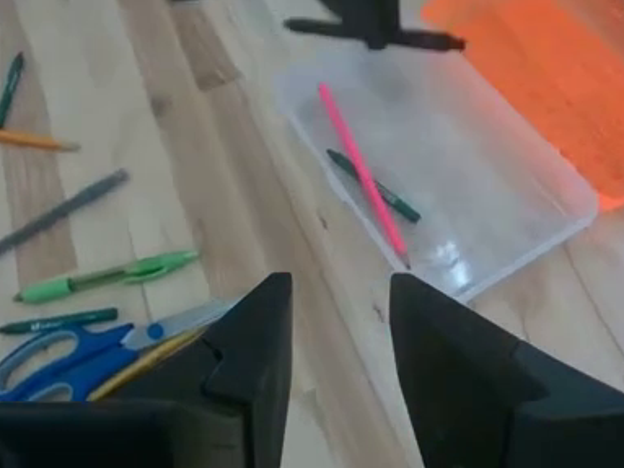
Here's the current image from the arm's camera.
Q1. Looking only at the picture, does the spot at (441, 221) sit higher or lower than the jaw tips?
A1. higher

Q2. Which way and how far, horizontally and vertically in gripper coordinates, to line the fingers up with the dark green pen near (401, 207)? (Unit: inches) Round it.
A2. 3 in right / 3 in down

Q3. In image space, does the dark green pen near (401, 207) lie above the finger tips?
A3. yes

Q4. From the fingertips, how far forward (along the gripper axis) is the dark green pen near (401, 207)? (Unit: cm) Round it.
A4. 25 cm

